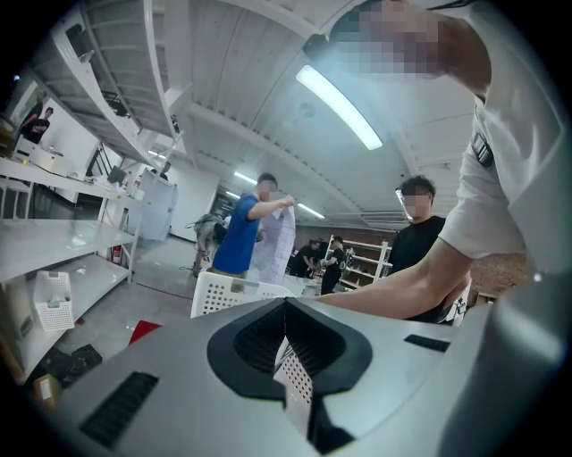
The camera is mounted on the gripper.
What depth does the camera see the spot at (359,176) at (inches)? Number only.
101.7

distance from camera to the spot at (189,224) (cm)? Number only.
469.2

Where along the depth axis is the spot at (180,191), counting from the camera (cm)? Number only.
434.2

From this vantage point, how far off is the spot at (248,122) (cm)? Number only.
209.6

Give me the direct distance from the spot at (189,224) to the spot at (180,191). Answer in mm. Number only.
1333

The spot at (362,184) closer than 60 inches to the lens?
no

